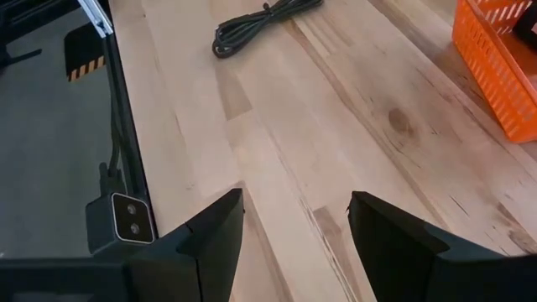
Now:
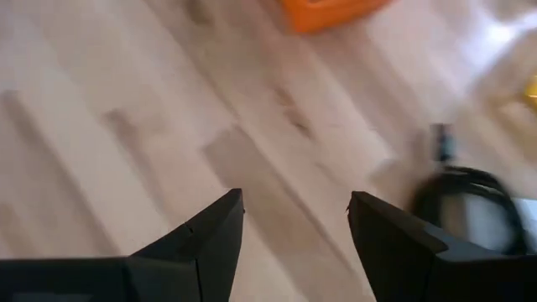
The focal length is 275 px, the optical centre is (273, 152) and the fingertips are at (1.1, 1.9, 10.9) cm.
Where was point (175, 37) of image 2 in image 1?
[379, 144]
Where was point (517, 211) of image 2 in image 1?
out of view
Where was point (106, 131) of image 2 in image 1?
[313, 228]
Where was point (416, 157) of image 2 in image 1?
out of view
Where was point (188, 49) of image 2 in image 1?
[391, 156]
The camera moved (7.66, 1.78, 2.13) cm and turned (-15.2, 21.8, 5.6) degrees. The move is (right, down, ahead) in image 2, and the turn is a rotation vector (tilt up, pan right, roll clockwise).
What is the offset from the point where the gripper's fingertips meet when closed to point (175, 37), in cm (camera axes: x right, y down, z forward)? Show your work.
In image 1: (379, 144)
Lens distortion: small
Without the rotation = (379, 144) rotated by (15.2, -21.8, -5.6) degrees = (267, 66)
Shift in x = 267 − 175 = 92 px
Pixels from centre = 267 − 273 = -6 px
Depth = (focal length × move right − pixels from centre × move ahead) / shift = (275 × 7.66 − (-6) × 2.13) / 92 = (2106.5 − (-12.78)) / 92 = 2119.28 / 92 = 23.0 cm
Right of the camera ≈ -8.3 cm
Down from the camera ≈ -9.8 cm
Offset = (right, down, depth) − fingertips = (-8.3, -9.8, 23.0) − (1.1, 1.9, 10.9) = (-9.4, -11.7, 12.1) cm
Between the fingers? no
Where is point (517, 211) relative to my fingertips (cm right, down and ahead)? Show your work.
In image 1: out of view, so can't triangulate
Estimated depth ≈ 22.6 cm
Right of the camera ≈ 20.4 cm
Down from the camera ≈ 4.9 cm
Offset = (right, down, depth) − fingertips = (20.4, 4.9, 22.6) − (1.1, 1.9, 10.9) = (19.3, 3.0, 11.7) cm
Between the fingers? no
